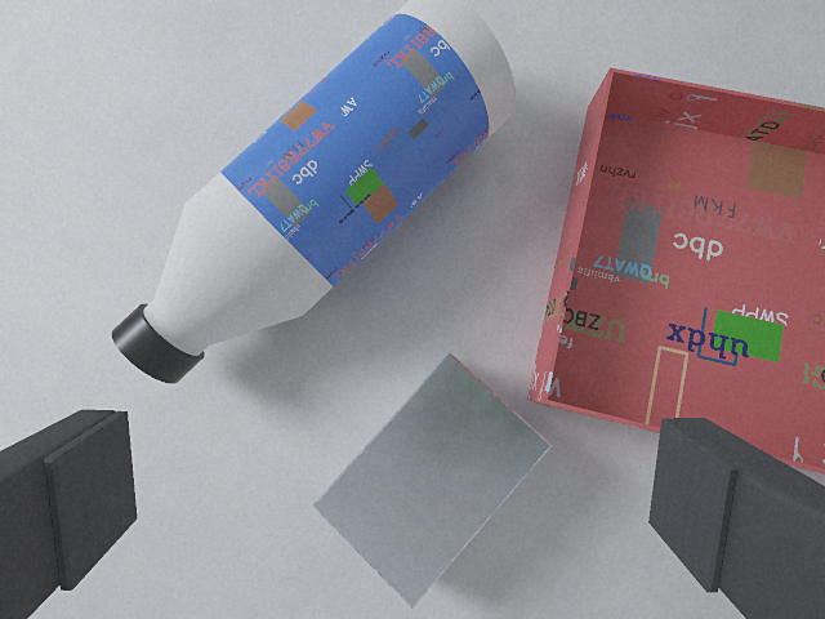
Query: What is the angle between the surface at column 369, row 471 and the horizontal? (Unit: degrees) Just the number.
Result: 0
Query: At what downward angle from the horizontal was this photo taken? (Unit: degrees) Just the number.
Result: 81
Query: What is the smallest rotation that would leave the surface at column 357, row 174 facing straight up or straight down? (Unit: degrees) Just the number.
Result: 34
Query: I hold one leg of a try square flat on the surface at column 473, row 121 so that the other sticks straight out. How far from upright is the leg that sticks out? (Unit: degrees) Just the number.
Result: 65
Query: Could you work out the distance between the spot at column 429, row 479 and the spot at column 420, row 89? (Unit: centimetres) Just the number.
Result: 13.5
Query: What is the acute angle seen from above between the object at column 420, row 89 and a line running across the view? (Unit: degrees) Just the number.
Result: 45
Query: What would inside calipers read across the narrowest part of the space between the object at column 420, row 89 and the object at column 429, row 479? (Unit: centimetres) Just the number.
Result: 5.0
